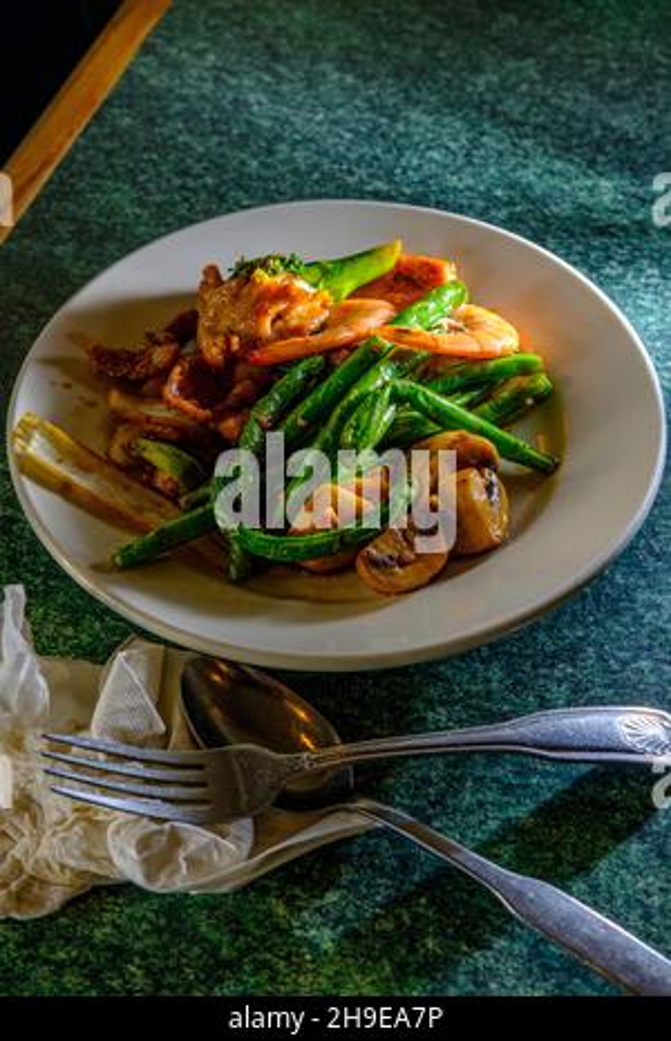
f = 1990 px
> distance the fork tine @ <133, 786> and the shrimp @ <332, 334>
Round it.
0.20m
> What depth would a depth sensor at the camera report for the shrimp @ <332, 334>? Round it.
0.70m
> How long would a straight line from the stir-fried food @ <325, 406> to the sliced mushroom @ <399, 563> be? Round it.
0.09m
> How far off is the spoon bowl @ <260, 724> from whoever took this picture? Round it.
0.61m
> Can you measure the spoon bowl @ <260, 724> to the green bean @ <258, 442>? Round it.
0.11m
